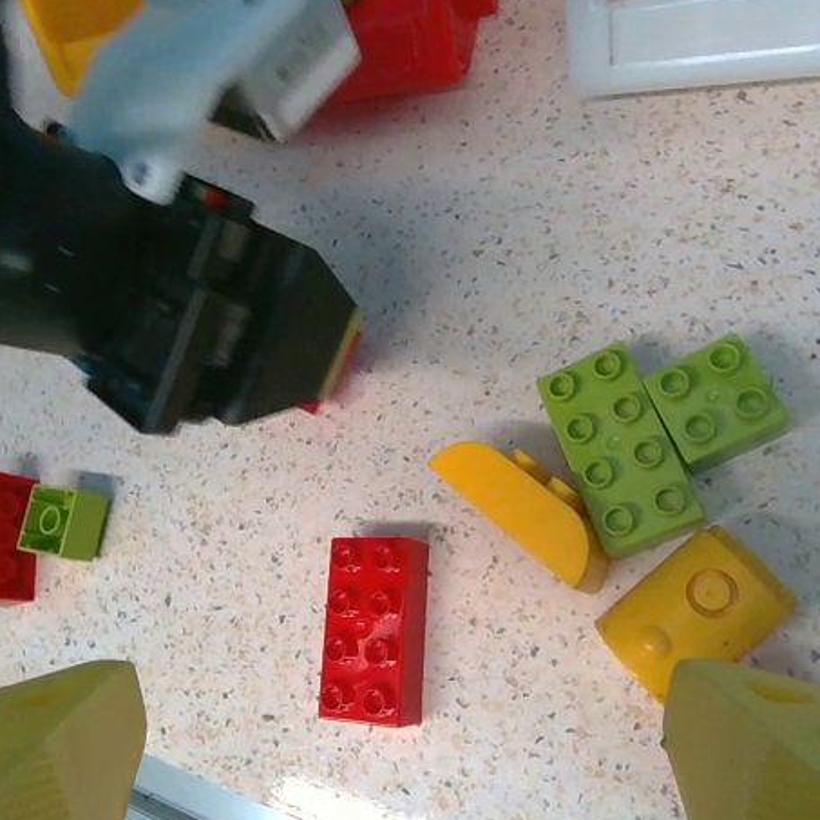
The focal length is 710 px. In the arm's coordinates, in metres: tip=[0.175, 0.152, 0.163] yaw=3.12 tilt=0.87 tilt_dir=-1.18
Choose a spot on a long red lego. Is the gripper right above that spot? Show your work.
Long red lego: pixel (373, 629)
Where the gripper would land: (613, 677)
Offset right in the image ≈ -0.075 m
Offset up in the image ≈ 0.017 m
Image right, in the arm's axes = (cos(yaw), sin(yaw)) = (cos(3.12), sin(3.12)) = (-1.000, 0.022)
Image up, in the arm's axes = (-sin(yaw), cos(yaw)) = (-0.022, -1.000)
Move = offset right · image right + offset up · image up = -0.075 · (-1.000, 0.022) + 0.017 · (-0.022, -1.000) = (0.075, -0.019) m
New position = tip + move = (0.175, 0.152) + (0.075, -0.019) = (0.250, 0.133) m
Length of the move = √(0.075² + (-0.019)²) = 0.077 m
Lined up (within 0.02 m)? 0.077 ≥ 0.02, so no
